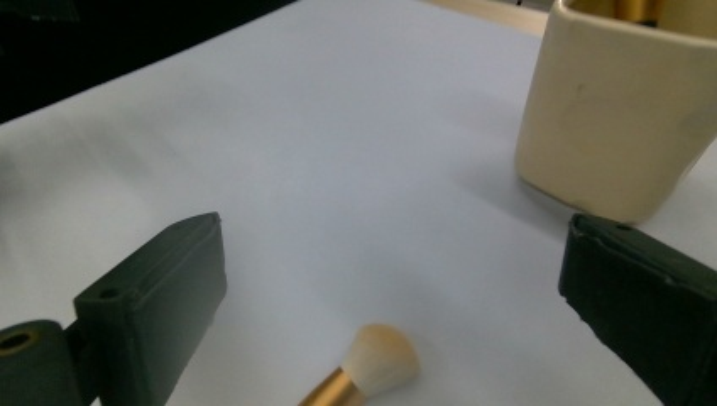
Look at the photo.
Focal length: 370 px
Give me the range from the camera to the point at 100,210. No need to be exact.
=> Close to 28 centimeters.
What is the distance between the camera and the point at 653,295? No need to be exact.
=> The camera is 6 centimeters from the point at 653,295.
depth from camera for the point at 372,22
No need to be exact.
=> The camera is 43 centimeters from the point at 372,22.
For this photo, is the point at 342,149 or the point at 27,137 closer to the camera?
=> The point at 342,149 is closer.
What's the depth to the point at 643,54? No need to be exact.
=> Close to 15 centimeters.
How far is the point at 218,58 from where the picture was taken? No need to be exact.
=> Looks like 42 centimeters.
